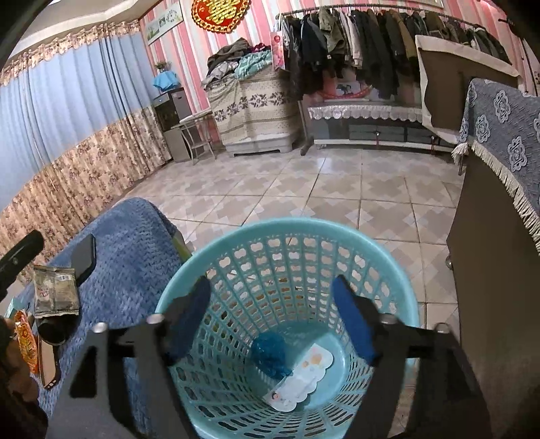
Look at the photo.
- Which object has the greater depth, the surface at x=188, y=343 or the surface at x=293, y=60?
- The surface at x=293, y=60
- Looking at this photo, is the surface at x=311, y=154 or the surface at x=429, y=199 farther from where the picture was taken?
- The surface at x=311, y=154
- distance from the surface at x=311, y=154 to the surface at x=429, y=199? (in cm)
- 109 centimeters
